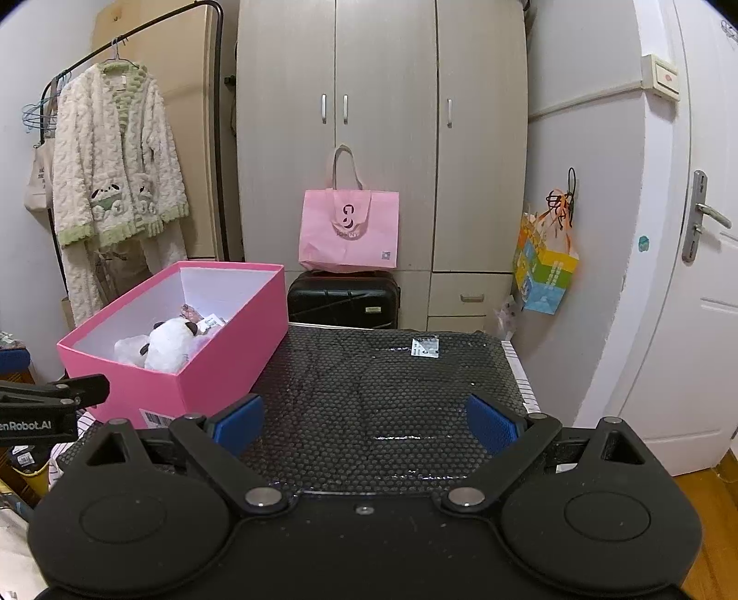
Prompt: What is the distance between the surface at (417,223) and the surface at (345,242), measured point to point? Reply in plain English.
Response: The estimated distance from the surface at (345,242) to the surface at (417,223) is 290 millimeters.

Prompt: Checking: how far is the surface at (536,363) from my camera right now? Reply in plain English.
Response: From the lens, the surface at (536,363) is about 1083 millimeters away.

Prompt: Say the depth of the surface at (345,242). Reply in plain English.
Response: Seen from the camera, the surface at (345,242) lies at a depth of 1075 millimeters.

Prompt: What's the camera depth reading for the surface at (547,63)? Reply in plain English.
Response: From the lens, the surface at (547,63) is about 815 millimeters away.

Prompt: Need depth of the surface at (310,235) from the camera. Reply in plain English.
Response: The distance between the camera and the surface at (310,235) comes out to 1078 millimeters.

